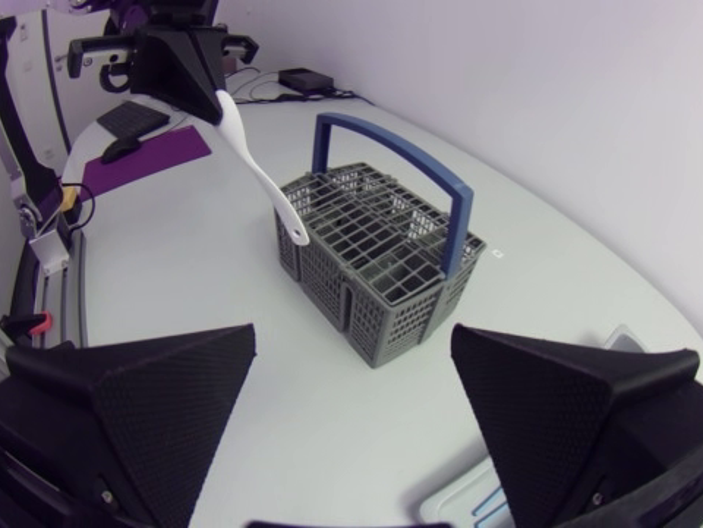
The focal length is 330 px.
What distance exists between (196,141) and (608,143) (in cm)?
96.0

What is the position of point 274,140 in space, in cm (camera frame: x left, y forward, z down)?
(19.2, 77.0, -30.5)

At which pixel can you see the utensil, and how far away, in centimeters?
[236, 134], 17.9 centimeters

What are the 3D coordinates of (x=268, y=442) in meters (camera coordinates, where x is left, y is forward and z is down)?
(0.083, 0.292, 0.178)

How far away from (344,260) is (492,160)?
2.027ft

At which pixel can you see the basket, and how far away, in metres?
[385,279], 0.301 metres

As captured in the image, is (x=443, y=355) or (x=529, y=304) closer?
(x=443, y=355)

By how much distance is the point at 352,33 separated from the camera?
946 mm

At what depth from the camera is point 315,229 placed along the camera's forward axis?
34.3cm

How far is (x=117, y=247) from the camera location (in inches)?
18.47

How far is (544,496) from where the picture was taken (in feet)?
0.163

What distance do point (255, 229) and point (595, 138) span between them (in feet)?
2.215

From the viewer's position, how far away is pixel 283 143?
0.762 meters

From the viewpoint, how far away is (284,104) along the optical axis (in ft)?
3.206

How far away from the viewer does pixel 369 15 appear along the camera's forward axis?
0.843 m

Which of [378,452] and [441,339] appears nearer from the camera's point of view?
[378,452]

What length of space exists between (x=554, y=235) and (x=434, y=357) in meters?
0.388

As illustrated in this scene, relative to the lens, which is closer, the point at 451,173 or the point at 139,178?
the point at 451,173

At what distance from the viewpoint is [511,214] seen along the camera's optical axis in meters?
0.599
